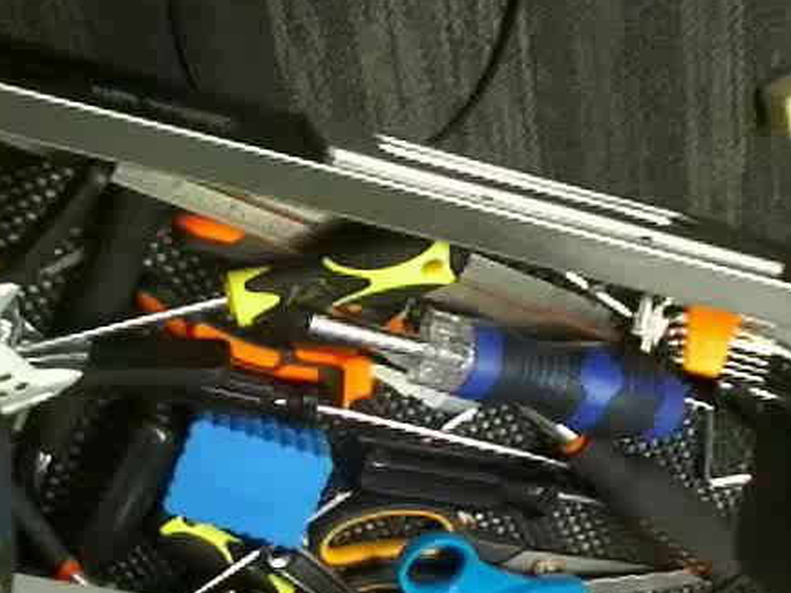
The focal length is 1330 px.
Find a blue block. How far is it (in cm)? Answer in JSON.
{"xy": [254, 462], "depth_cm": 56.8}
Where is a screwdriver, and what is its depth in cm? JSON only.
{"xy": [603, 389], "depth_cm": 56.8}
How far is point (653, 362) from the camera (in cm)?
58.1
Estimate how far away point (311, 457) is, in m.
0.566
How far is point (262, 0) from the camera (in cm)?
128.0
